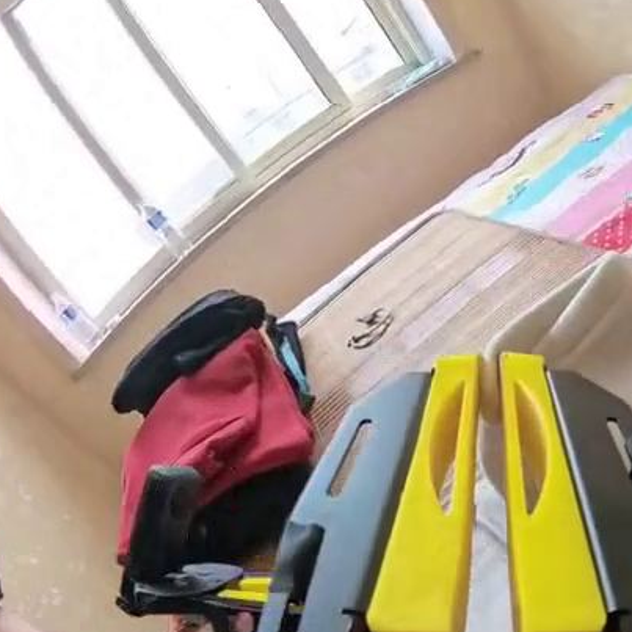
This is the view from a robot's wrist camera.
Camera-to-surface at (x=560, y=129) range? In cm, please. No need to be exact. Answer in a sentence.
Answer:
It's roughly 111 centimetres from the lens.
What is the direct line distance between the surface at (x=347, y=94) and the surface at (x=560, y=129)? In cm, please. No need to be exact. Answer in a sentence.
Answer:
I'd say 103 centimetres.
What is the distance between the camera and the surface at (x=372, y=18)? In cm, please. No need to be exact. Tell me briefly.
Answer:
175 centimetres from the camera.
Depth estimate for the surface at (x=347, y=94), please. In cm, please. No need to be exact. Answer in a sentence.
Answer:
It's 185 centimetres away.
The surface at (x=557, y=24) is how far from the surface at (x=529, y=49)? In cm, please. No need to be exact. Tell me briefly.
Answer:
Roughly 25 centimetres in a straight line.
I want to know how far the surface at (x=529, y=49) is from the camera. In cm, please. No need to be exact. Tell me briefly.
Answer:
Around 155 centimetres.
